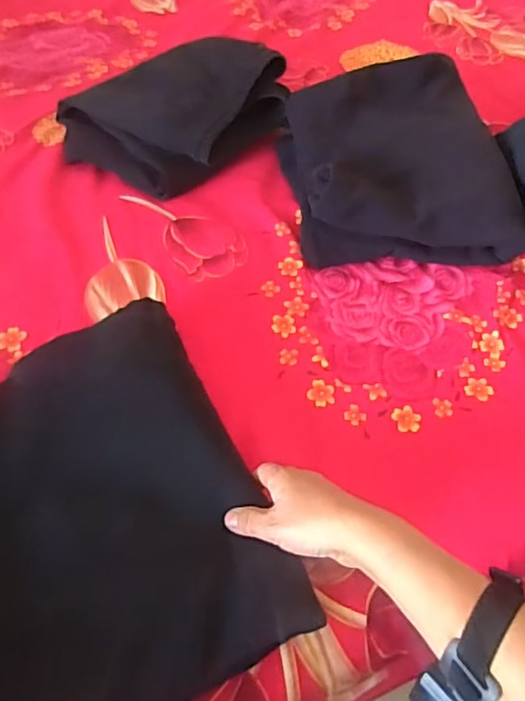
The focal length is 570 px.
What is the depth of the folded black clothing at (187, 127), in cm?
87.3
